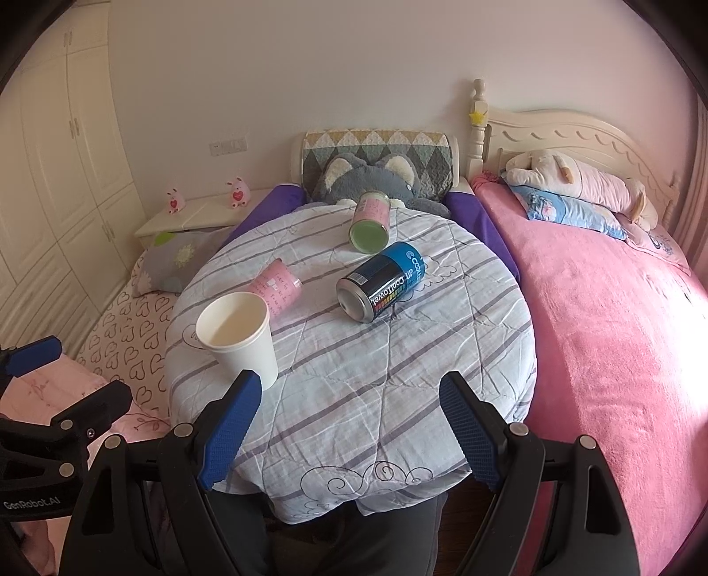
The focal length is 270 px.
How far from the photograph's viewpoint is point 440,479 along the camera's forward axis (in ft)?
0.799

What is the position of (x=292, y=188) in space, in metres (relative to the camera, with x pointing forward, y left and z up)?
(1.087, 0.241, 0.499)

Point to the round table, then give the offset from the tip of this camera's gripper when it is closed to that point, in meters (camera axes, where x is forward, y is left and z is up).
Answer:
[398, 398], offset (0.128, -0.049, -0.057)

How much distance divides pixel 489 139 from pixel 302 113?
2.966ft

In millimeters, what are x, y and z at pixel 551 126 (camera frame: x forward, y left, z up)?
(834, -982, 859)

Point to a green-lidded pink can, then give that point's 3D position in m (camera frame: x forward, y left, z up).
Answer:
(371, 219), at (0.410, -0.035, 0.131)

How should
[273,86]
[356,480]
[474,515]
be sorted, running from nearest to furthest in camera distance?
[356,480] < [474,515] < [273,86]

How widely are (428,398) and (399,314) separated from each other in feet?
0.398

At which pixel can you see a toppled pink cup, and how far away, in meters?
(277, 283), 0.318 meters

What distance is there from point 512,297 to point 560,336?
10.81 inches

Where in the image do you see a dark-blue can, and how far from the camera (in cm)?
(381,283), 31.2 cm

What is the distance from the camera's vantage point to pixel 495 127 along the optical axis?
0.931 m

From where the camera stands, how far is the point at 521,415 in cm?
34.0

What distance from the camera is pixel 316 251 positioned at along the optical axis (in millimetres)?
459

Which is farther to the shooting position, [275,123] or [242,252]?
[275,123]

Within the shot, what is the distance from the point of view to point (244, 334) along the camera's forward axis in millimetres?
254

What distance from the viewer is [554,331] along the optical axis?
0.488 meters

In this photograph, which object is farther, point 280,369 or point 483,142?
point 483,142

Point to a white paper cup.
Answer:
(239, 336)

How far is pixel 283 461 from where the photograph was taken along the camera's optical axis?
219 mm

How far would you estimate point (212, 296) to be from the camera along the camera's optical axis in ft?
1.276

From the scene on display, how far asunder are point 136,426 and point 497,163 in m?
1.682
